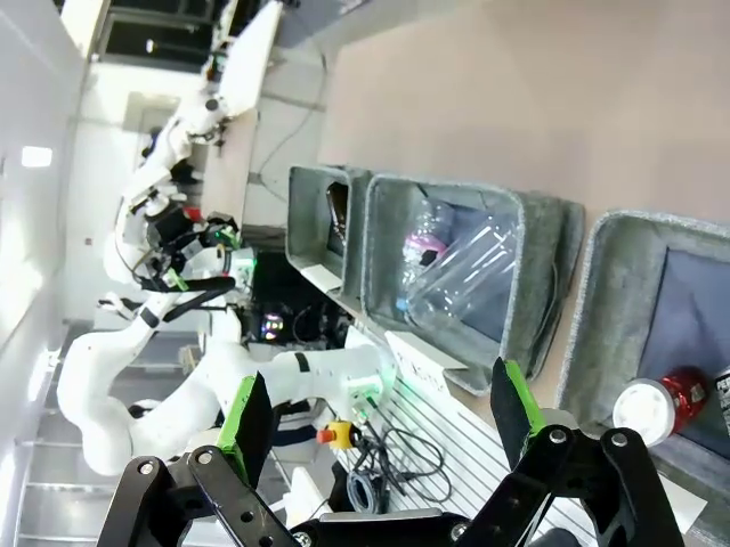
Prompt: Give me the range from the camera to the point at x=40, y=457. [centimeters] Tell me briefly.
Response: Close to 260cm.

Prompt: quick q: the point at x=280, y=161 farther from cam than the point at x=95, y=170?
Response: no

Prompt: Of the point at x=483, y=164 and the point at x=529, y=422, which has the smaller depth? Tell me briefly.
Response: the point at x=529, y=422

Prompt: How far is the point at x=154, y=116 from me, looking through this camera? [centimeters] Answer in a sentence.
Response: It's roughly 462cm from the lens.

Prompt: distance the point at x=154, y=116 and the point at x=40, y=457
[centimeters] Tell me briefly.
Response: approx 419cm

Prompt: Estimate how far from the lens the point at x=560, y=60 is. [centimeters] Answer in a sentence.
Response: Its depth is about 43cm.

